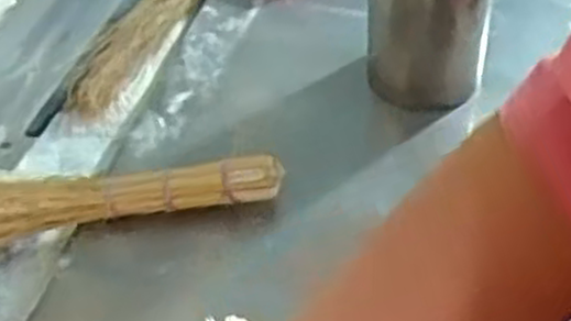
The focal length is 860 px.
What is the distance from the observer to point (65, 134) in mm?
678

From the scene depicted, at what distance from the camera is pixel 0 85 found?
0.70m

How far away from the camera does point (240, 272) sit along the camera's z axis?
0.55 m

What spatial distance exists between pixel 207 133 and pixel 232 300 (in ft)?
0.49

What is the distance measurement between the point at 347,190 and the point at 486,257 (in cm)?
25.1

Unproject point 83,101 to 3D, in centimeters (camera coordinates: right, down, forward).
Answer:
(-16.4, -4.7, 68.3)

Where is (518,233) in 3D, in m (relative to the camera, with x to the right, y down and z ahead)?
(0.089, 0.028, 0.341)

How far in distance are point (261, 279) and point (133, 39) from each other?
0.26 meters

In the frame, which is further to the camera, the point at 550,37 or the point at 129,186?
the point at 550,37

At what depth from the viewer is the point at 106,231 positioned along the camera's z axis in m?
0.58

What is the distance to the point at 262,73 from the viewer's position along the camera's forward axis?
0.68 metres

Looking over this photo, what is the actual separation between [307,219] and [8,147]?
0.26m

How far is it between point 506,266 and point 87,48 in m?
0.45

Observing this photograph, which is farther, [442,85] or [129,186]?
[442,85]

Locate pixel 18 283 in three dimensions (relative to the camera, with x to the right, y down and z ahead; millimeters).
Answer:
(-185, 85, 590)

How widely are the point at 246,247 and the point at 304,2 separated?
0.874ft

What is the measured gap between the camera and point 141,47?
71.4cm

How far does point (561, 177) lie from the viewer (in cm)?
33.8

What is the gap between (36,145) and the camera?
673 millimetres

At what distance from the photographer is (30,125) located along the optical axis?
674 millimetres
